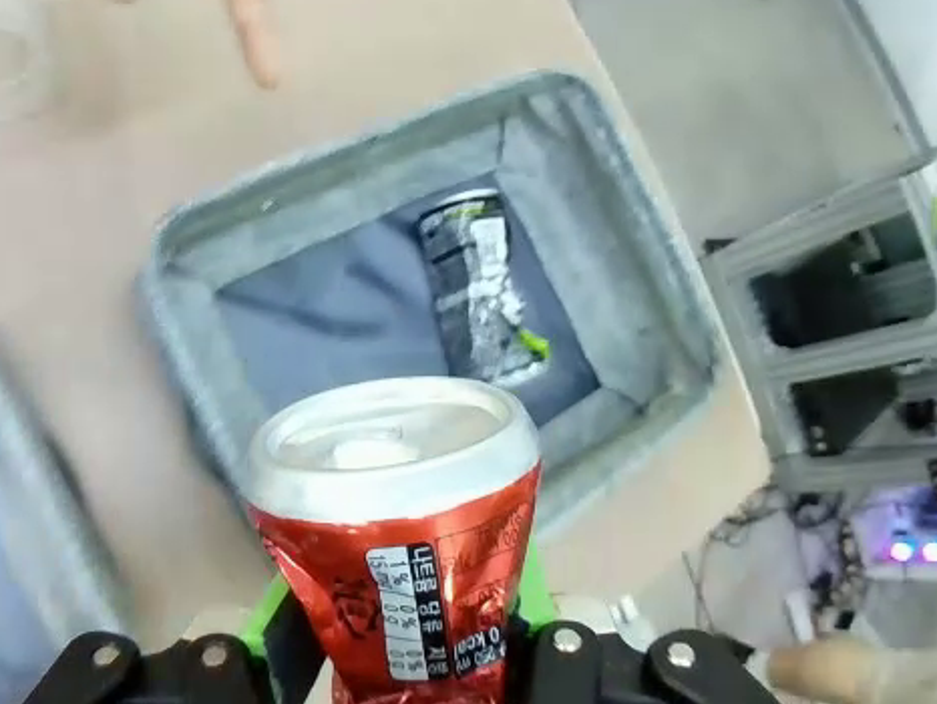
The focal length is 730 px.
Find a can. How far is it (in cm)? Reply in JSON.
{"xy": [389, 489], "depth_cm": 9.6}
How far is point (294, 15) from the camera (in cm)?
44.0
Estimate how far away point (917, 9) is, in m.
2.010
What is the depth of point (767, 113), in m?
1.932
